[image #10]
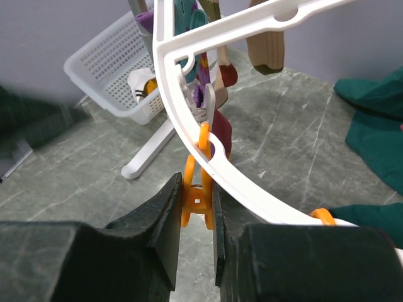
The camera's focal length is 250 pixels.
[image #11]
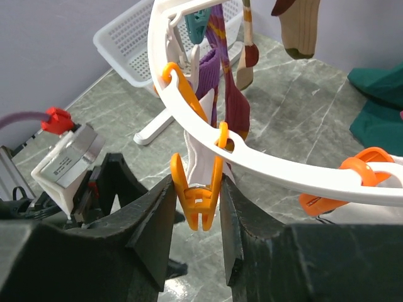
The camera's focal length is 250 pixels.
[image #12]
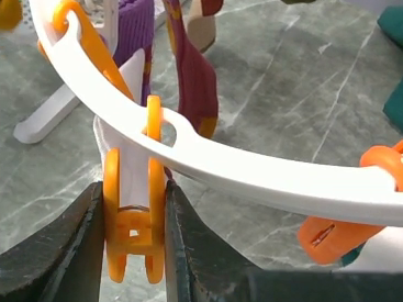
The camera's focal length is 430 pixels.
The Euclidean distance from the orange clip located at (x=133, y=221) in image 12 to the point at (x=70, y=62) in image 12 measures 5.5 cm.
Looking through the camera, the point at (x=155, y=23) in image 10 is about 14.5 cm away.
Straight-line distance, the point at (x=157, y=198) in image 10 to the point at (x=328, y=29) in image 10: 54.0 cm.
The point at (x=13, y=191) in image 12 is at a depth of 54.4 cm.
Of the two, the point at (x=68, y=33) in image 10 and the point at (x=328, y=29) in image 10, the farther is the point at (x=68, y=33) in image 10.
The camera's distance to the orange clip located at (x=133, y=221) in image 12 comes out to 13.3 cm.
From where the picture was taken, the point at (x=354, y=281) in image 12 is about 3.6 cm away.
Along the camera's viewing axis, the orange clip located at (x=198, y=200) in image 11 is 14.2 cm out.
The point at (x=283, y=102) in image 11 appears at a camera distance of 57.2 cm.
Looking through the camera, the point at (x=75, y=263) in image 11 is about 4.5 cm away.
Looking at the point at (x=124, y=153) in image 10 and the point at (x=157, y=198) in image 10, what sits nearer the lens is the point at (x=157, y=198) in image 10.
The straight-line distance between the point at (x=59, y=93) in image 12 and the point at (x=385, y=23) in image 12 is 43.8 cm.
